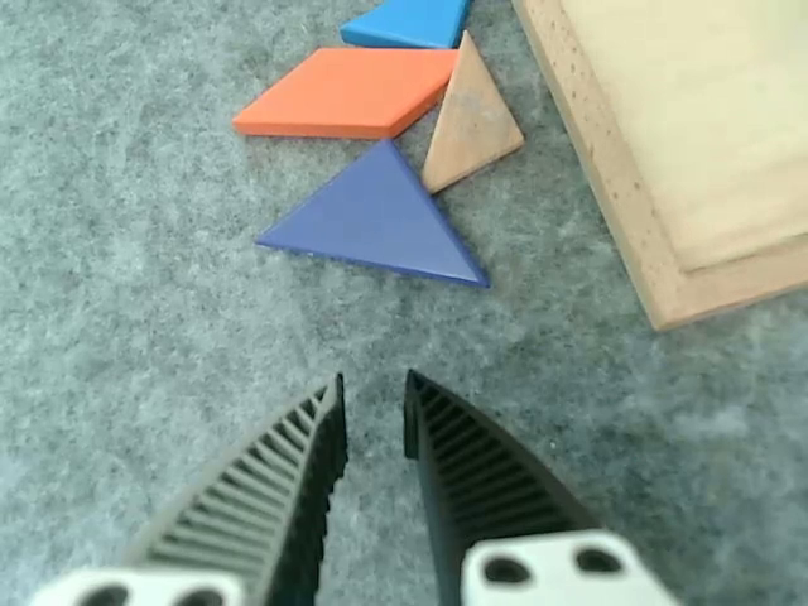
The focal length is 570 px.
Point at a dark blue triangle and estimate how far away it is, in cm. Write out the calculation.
Position in the image: (376, 221)
Endpoints: (372, 266), (395, 147)
Span in pixels = sqrt((395 - 372)^2 + (266 - 147)^2) = 121 px
True span: about 3.3 cm
Depth = focal length * true span / span in pixels = 570 * 3.3 / 121 = 15.5 cm
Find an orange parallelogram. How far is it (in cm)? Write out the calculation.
Position in the image: (347, 92)
Endpoints: (345, 137), (347, 46)
Span in pixels = sqrt((347 - 345)^2 + (137 - 46)^2) = 91 px
True span: about 2.8 cm
Depth = focal length * true span / span in pixels = 570 * 2.8 / 91 = 17.5 cm
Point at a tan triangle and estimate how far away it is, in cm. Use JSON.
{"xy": [470, 120], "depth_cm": 15.8}
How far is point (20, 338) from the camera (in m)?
0.176
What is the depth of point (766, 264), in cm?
14.1
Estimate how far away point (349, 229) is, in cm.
15.6
